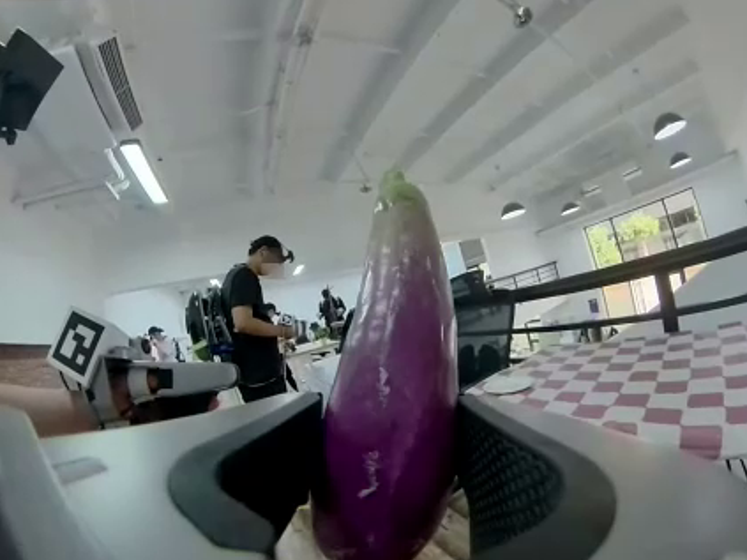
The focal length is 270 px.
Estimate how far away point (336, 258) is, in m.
4.903
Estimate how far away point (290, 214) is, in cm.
453.1
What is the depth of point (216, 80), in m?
2.063
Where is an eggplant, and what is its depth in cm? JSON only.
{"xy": [392, 373], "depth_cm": 7.9}
